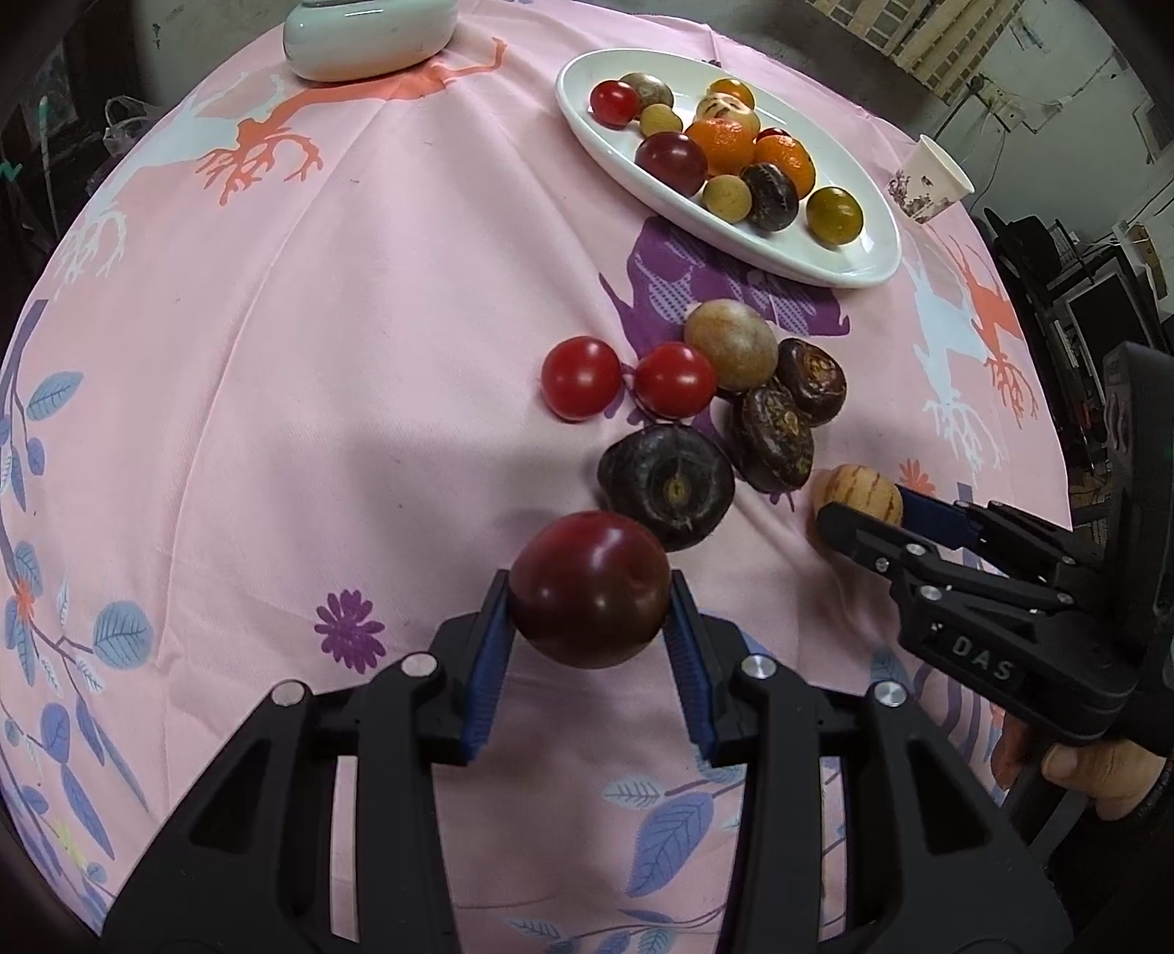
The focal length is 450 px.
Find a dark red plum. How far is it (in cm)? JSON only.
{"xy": [591, 589], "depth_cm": 9.6}
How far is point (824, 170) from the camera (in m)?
0.275
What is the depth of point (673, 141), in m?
0.181
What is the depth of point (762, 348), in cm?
16.4
